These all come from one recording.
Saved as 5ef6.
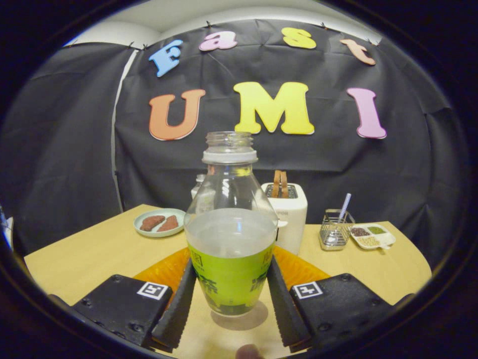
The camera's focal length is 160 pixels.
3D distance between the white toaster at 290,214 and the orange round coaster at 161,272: 29.3 cm
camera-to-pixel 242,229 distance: 9.0 cm
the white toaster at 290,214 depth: 32.7 cm
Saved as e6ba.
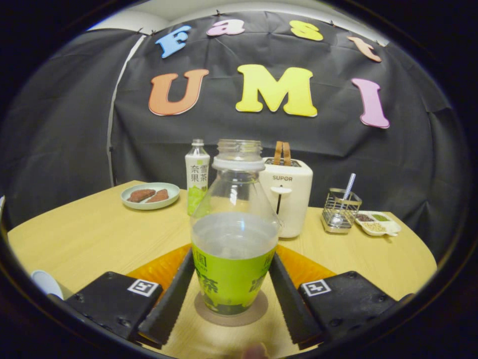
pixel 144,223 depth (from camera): 34.9 cm
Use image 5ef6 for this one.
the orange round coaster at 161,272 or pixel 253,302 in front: the orange round coaster at 161,272
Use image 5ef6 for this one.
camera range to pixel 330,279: 6.7 cm
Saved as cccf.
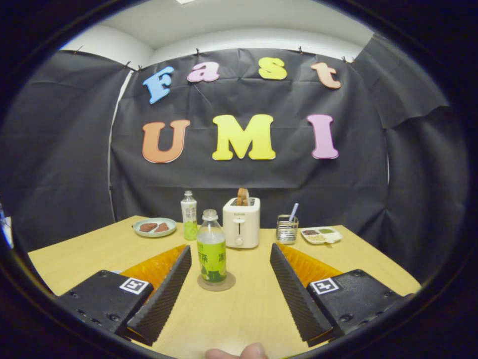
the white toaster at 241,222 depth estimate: 50.0 cm
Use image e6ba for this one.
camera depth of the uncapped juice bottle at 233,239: 9.5 cm
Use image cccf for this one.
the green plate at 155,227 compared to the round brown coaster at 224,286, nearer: the round brown coaster
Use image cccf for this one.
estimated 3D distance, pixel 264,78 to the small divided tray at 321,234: 99.8 cm
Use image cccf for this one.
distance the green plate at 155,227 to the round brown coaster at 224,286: 49.0 cm
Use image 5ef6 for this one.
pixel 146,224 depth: 48.3 cm
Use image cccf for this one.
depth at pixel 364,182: 69.1 cm
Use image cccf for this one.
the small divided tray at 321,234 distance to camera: 55.5 cm
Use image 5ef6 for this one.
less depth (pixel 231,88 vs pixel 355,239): pixel 355,239
